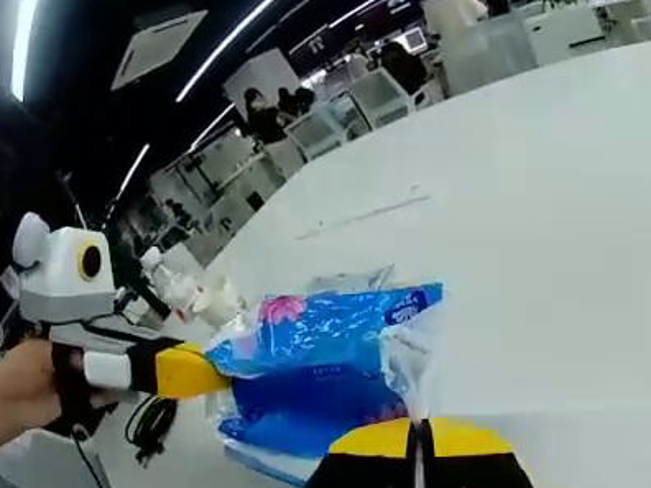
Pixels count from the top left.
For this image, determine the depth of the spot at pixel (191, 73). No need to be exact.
4442 mm.
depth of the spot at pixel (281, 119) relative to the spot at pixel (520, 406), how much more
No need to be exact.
3395 mm.
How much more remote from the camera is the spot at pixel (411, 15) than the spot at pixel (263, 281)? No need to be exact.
2172 mm.
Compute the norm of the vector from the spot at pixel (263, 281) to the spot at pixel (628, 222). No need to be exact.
535 mm.
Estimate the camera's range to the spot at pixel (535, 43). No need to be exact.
1097 mm.
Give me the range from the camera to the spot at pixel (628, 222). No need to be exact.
200 mm.
